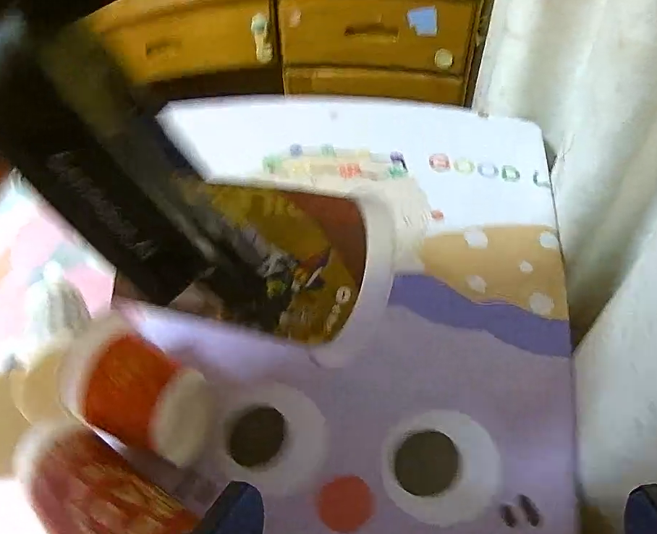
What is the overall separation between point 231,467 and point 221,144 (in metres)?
0.262

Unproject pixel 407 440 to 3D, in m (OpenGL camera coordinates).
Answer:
(0.042, -0.096, -0.230)

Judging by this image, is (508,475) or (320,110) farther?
(320,110)

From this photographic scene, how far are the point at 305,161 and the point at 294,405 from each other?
0.635 feet

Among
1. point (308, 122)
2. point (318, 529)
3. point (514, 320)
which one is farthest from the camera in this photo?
point (308, 122)

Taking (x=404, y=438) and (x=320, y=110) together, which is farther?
(x=320, y=110)

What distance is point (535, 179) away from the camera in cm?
34.0

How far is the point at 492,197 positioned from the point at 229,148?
22.0 centimetres

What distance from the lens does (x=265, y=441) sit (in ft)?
0.782

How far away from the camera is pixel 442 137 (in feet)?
1.200

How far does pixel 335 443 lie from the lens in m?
0.231

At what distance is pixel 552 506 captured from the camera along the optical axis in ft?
0.658

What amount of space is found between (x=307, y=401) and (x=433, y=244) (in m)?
0.137

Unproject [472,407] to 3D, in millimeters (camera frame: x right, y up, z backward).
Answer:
(82, -80, -237)

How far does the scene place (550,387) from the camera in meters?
0.240

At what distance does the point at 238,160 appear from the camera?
14.08 inches

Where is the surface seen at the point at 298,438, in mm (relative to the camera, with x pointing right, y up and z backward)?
(-19, -94, -234)

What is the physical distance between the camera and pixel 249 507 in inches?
3.73

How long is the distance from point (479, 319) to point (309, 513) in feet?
0.515

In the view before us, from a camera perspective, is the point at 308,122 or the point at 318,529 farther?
the point at 308,122

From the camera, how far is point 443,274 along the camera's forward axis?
28.8cm

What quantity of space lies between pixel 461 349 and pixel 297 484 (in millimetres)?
127

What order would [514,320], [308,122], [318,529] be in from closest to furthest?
1. [318,529]
2. [514,320]
3. [308,122]
